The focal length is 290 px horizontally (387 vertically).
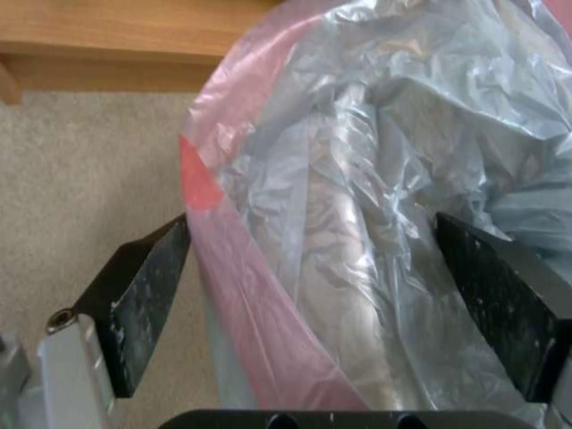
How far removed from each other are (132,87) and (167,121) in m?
0.05

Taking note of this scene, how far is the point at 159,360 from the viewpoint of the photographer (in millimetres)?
286

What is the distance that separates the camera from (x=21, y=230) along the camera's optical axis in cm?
28.1

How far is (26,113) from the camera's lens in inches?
12.25

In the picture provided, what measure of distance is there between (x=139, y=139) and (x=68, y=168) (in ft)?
0.25

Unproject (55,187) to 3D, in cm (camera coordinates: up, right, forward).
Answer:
(2.1, -24.2, 30.1)

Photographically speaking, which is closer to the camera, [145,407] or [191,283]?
[145,407]

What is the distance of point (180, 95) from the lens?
0.38 metres

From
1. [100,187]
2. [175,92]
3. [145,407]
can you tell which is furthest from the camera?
[175,92]

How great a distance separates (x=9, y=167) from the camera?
0.959 ft

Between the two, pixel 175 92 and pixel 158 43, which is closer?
pixel 158 43

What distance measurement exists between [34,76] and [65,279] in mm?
167

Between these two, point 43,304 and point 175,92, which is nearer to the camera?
point 43,304

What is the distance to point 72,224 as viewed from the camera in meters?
0.30

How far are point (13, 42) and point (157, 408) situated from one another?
0.29 metres

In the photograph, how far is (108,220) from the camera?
0.31 meters

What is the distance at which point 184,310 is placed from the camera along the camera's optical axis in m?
0.31

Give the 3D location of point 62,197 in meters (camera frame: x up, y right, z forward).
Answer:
(0.014, -0.234, 0.300)

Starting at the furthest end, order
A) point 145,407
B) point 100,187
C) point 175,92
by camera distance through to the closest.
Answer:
point 175,92, point 100,187, point 145,407

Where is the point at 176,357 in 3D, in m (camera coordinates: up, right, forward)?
(-0.108, -0.111, 0.292)

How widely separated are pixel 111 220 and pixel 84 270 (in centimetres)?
4.5

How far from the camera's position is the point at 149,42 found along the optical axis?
31.4 cm

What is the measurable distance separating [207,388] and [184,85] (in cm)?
27.0
